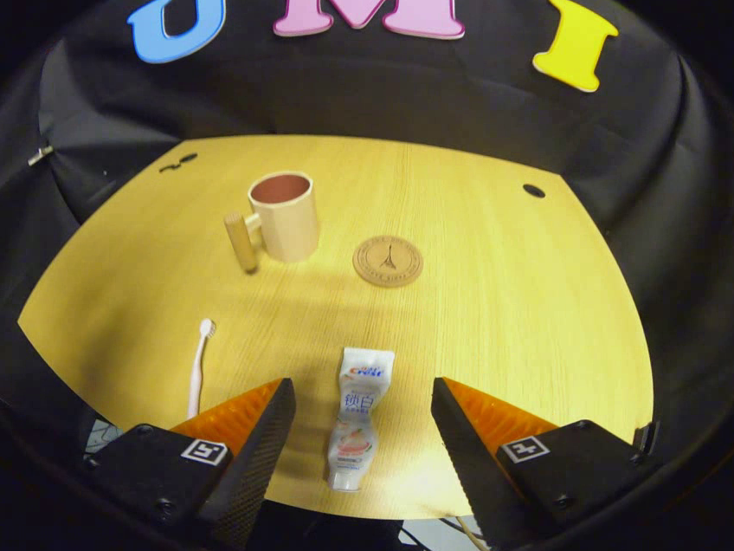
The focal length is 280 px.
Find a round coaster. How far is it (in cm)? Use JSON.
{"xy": [387, 256], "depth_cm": 34.8}
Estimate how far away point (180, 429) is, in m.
0.074
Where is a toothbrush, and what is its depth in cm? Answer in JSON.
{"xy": [206, 323], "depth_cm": 26.8}
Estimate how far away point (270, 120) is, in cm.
58.4
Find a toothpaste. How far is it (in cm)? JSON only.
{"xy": [368, 365], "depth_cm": 24.0}
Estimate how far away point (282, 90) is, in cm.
49.4
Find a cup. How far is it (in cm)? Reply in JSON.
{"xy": [294, 236], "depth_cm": 32.0}
